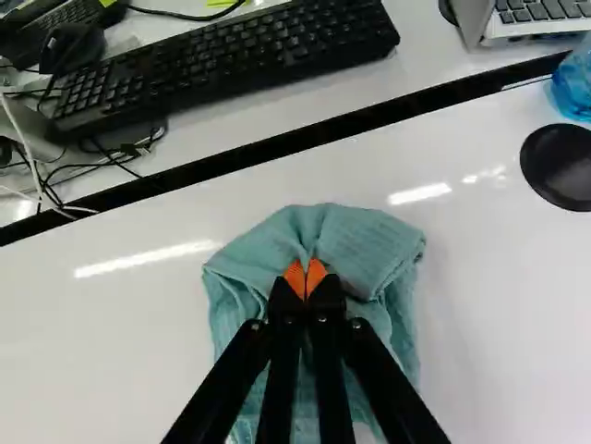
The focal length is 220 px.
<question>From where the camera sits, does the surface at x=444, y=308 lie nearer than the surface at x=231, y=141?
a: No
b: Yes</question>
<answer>b</answer>
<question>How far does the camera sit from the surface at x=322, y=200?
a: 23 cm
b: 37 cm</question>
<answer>a</answer>
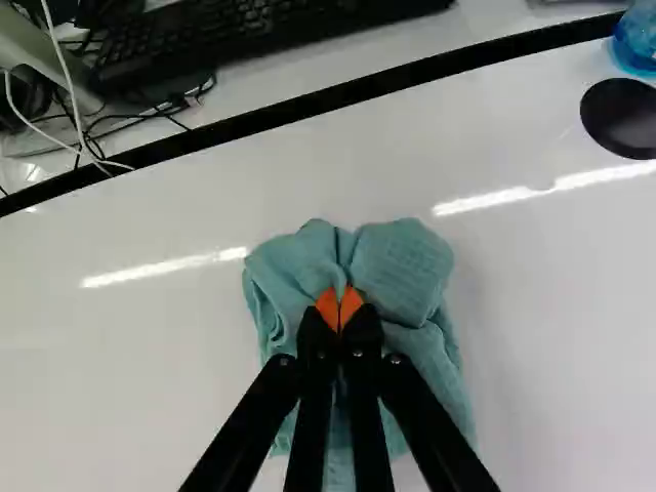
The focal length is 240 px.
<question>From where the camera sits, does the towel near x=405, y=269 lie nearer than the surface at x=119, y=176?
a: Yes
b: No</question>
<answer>a</answer>
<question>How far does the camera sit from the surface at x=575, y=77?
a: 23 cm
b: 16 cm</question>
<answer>a</answer>
